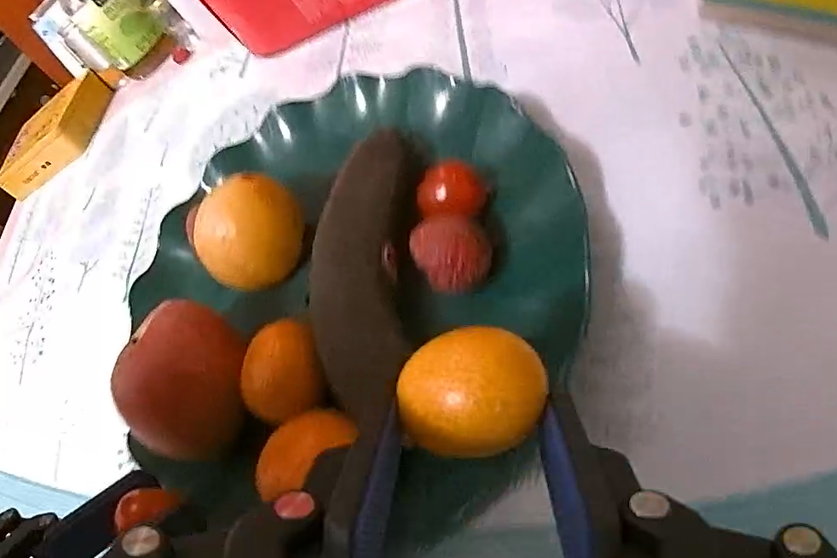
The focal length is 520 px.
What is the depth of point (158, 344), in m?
0.177
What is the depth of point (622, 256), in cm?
19.8
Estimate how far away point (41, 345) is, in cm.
31.7
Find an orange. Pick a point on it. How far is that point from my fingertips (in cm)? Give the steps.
Where the fingertips would meet: pixel (473, 413), depth ≈ 12.9 cm
Orange: pixel (472, 392), depth ≈ 10.6 cm
Ahead = object depth - fingertip depth = 10.6 - 12.9 = -2.3 cm
Right of the fingertips ≈ 0.0 cm
Down from the fingertips ≈ -1.1 cm
Total distance = sqrt(ahead^2 + right^2 + down^2) = sqrt((-2.3)^2 + 0.0^2 + (-1.1)^2) = 2.5 cm
